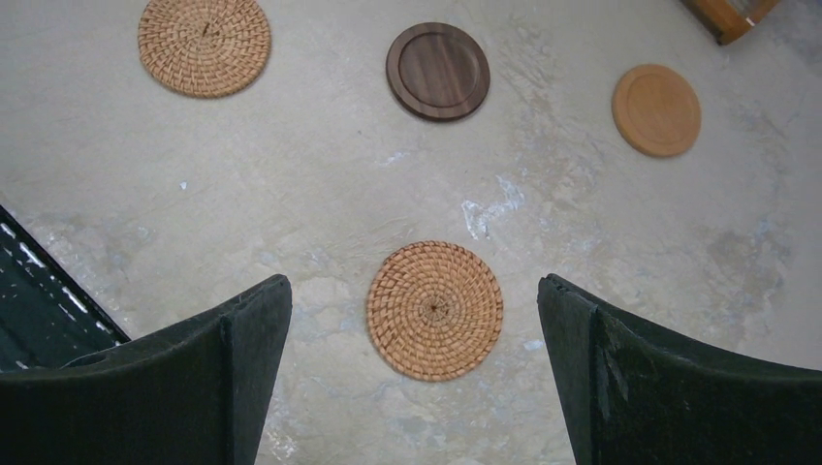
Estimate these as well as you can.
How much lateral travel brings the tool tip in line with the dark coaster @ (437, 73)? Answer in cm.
1.8 centimetres right
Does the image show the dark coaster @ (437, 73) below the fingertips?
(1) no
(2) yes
1
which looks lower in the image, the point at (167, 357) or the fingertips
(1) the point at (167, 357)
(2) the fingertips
1
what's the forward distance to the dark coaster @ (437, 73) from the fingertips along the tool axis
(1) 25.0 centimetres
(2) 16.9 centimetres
1
